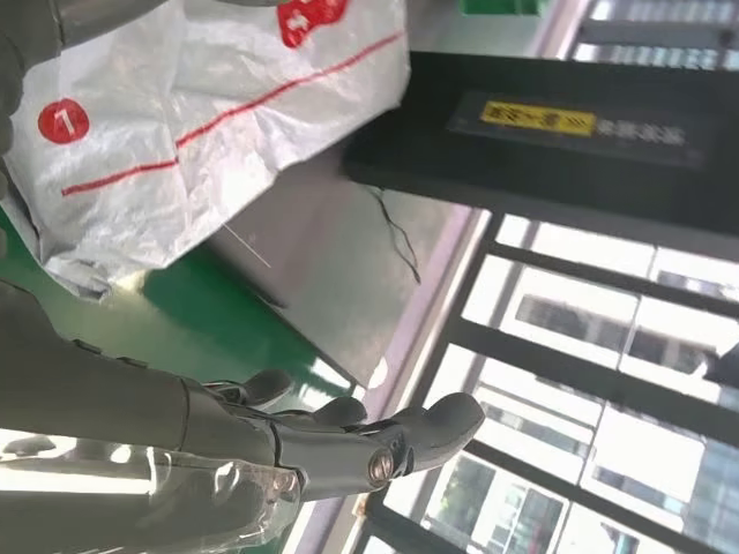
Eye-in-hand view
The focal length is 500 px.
farthest of the point at (550, 146) and the point at (575, 368)	The point at (575, 368).
farthest of the point at (536, 259) and the point at (612, 411)	The point at (536, 259).
camera depth of the point at (649, 345)	3.08 m.
distance from camera to the point at (583, 257)	3.48 m.
the point at (536, 259) distance from the point at (550, 146)	3.32 m.
camera depth of the point at (552, 237)	3.62 m.
